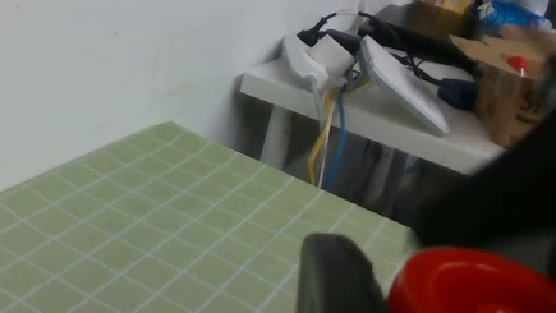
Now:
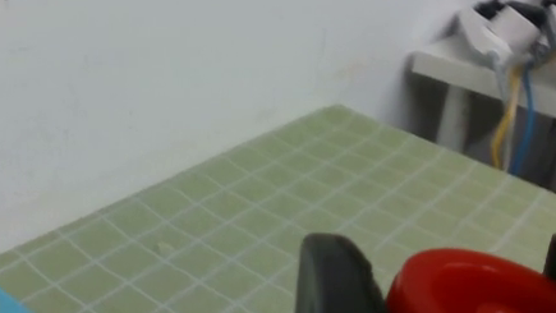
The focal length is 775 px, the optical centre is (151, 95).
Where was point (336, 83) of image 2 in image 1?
[168, 101]
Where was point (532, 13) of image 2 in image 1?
[348, 42]
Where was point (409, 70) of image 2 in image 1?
[237, 91]
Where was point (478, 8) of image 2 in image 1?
[301, 35]
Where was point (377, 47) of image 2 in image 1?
[207, 67]
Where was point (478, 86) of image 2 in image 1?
[298, 107]
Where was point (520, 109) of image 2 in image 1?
[334, 129]
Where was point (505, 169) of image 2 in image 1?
[319, 184]
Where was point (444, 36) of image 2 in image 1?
[270, 59]
